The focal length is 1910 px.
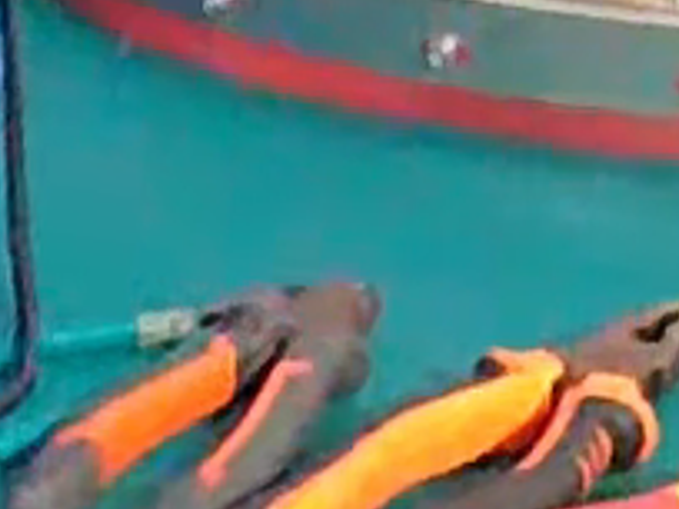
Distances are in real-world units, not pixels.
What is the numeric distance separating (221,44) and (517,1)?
0.400 feet

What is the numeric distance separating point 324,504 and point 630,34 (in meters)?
0.32

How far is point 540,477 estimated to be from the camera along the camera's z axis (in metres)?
0.48

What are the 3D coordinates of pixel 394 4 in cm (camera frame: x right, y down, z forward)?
(2.1, -9.7, 74.8)

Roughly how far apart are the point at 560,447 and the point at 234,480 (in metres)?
0.08

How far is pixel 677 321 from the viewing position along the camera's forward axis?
0.56m

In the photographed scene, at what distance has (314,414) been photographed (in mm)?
509

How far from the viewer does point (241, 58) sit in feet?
2.52

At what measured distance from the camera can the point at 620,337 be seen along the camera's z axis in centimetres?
55.5

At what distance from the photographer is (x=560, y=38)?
72.8 centimetres

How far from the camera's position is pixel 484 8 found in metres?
0.73

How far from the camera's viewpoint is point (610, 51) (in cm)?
72.6

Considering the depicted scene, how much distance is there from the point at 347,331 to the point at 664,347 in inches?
3.60

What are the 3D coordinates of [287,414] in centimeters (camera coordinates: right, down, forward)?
(-1.3, 4.2, 50.6)

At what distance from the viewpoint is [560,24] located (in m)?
0.73

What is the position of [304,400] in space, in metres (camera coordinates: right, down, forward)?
(-0.009, 0.039, 0.514)
